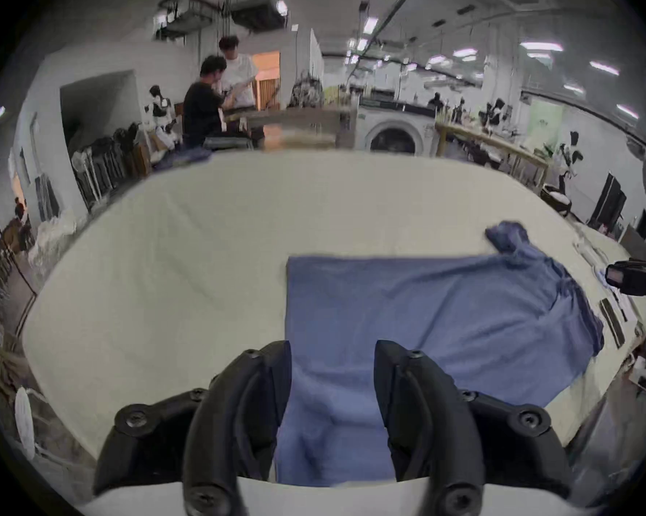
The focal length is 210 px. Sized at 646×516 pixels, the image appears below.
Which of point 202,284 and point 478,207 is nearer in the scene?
point 202,284

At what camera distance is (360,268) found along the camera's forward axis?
1.081ft

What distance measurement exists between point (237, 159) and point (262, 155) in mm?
113

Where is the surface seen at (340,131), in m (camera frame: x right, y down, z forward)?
(0.142, -1.045, 1.492)

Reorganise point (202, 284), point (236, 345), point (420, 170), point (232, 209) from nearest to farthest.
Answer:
point (236, 345)
point (202, 284)
point (232, 209)
point (420, 170)

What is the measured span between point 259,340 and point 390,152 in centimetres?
155.7

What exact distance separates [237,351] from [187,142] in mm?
1724

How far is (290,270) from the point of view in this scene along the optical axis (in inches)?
12.73

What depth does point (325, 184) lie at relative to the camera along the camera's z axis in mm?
572

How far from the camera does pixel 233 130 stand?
53.84 inches

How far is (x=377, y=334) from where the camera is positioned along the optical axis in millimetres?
255

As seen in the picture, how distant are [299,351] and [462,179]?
2.883 feet

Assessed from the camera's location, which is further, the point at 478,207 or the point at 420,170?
the point at 420,170

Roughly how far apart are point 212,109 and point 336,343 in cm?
176.3

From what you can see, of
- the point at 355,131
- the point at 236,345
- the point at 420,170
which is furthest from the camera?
the point at 355,131

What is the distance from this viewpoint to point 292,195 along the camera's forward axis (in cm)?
51.1

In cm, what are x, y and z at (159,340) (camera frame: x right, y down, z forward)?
(-22.8, 11.7, 21.6)

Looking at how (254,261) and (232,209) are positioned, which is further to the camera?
(232,209)

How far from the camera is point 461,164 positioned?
88.3 cm

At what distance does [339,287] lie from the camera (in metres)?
0.304

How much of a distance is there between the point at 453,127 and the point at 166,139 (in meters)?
3.929

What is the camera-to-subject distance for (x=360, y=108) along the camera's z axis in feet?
3.758

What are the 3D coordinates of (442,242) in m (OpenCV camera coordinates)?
(0.249, -0.032, 0.385)
